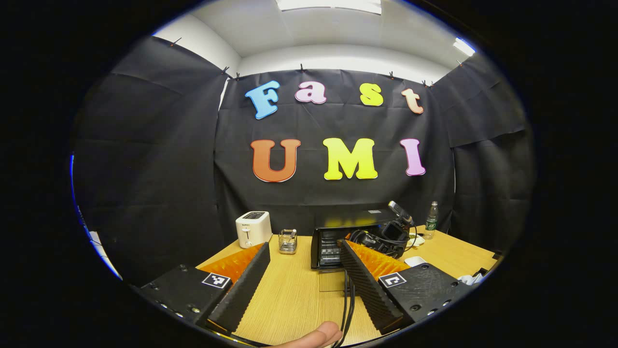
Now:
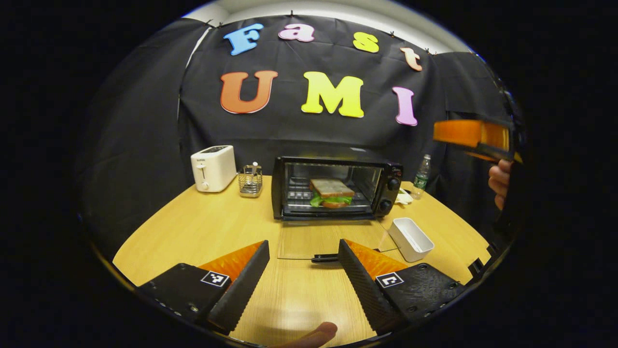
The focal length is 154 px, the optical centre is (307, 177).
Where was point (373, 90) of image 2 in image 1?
[384, 148]
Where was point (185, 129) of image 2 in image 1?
[221, 191]
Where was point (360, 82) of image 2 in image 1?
[371, 142]
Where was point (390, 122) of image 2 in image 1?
[401, 176]
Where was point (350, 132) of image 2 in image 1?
[367, 193]
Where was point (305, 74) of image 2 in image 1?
[324, 142]
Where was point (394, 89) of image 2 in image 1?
[401, 142]
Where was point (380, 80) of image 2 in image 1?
[388, 136]
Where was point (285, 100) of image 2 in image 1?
[309, 169]
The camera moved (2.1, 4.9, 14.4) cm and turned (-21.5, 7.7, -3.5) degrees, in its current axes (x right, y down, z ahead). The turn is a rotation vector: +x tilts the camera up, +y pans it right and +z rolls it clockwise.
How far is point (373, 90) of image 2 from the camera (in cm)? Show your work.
Match in image 1: (384, 148)
Lens distortion: too large to triangulate
Depth: about 68.1 cm
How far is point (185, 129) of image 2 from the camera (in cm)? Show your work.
Match in image 1: (221, 191)
Lens distortion: too large to triangulate
Depth: about 62.1 cm
